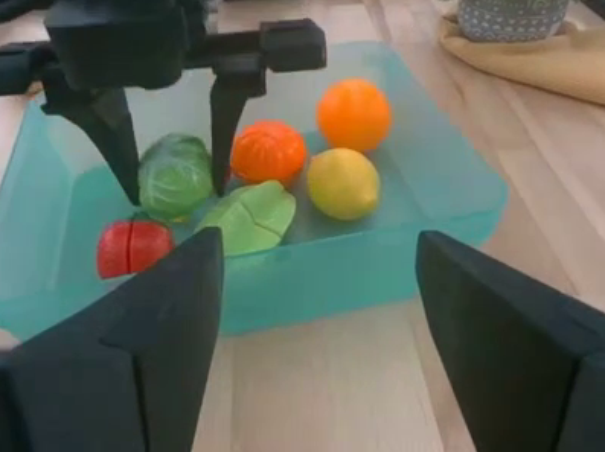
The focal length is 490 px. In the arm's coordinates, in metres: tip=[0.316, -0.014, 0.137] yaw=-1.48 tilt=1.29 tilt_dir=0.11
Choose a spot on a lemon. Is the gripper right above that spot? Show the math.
Lemon: at (340, 183)
Spot straight below the gripper: below the image
Offset right in the image ≈ 0.020 m
Offset up in the image ≈ 0.156 m
Image right, in the arm's axes = (cos(yaw), sin(yaw)) = (cos(-1.48), sin(-1.48)) = (0.091, -0.996)
Image up, in the arm's axes = (-sin(yaw), cos(yaw)) = (0.996, 0.091)
Move = offset right × image right + offset up × image up = 0.020 × (0.091, -0.996) + 0.156 × (0.996, 0.091) = (0.157, -0.006) m
Target = tip + move = (0.316, -0.014) + (0.157, -0.006) = (0.473, -0.020) m
Length of the move = √(0.157² + (-0.006)²) = 0.157 m
Lined up (within 0.02 m)? 0.157 ≥ 0.02, so no
